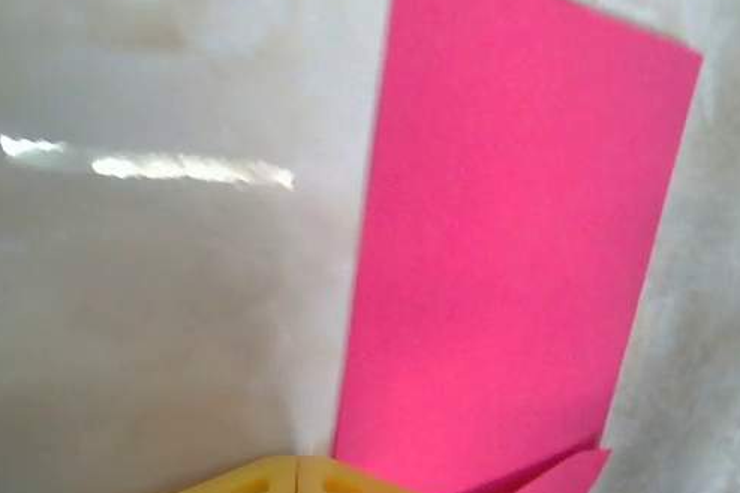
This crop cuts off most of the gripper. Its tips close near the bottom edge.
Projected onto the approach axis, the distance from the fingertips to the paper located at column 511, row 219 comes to 35 mm.
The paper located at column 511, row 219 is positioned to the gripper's right.
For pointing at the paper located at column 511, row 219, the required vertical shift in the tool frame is up.
